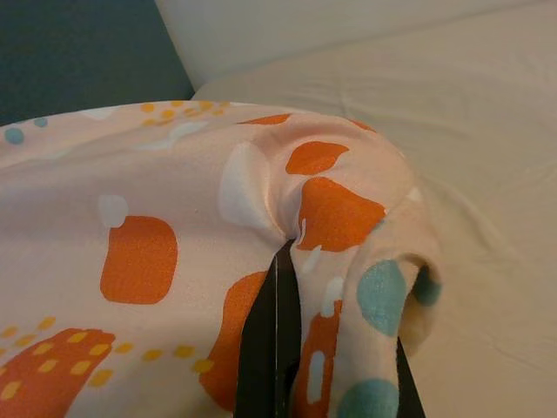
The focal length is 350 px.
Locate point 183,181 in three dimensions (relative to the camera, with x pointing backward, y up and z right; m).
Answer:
(-0.125, 0.008, -0.034)

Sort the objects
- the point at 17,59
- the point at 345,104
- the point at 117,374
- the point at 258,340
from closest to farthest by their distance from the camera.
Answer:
the point at 258,340 → the point at 117,374 → the point at 17,59 → the point at 345,104

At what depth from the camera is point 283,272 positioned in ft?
0.294

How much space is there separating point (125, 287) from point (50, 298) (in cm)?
2.9

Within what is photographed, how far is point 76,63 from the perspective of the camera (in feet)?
1.667

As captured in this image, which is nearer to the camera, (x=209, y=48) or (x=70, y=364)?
(x=70, y=364)

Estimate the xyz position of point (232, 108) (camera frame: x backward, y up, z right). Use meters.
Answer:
(-0.158, 0.043, -0.021)

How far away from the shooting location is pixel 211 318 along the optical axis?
103 mm

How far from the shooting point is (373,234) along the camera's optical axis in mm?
69

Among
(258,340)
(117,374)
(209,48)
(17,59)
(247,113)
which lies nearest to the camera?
(258,340)

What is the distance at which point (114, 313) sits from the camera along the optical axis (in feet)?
0.369

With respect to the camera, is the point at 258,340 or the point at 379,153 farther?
the point at 379,153

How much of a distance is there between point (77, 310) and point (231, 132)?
0.262 feet

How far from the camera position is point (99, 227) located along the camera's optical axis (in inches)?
5.19

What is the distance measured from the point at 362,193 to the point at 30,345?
0.113 meters

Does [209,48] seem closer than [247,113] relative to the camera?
No

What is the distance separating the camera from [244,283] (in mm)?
108

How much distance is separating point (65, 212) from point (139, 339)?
0.062m

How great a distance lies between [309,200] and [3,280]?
0.114m

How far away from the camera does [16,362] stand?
0.350 feet

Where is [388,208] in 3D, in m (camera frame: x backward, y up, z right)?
(-0.077, -0.001, 0.024)

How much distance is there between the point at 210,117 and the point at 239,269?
6.9 cm

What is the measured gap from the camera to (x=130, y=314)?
0.110 metres
